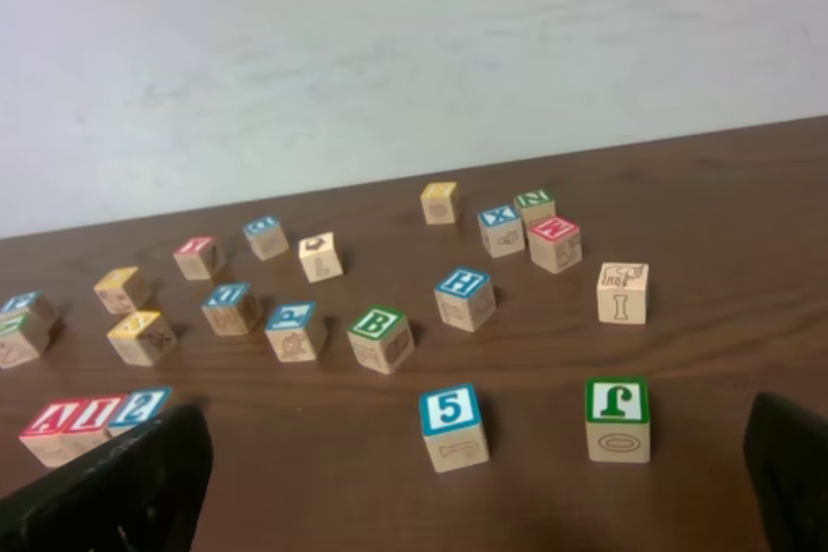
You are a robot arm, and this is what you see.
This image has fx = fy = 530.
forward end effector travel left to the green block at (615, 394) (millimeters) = 141
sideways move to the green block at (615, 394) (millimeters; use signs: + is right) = +73
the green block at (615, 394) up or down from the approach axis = down
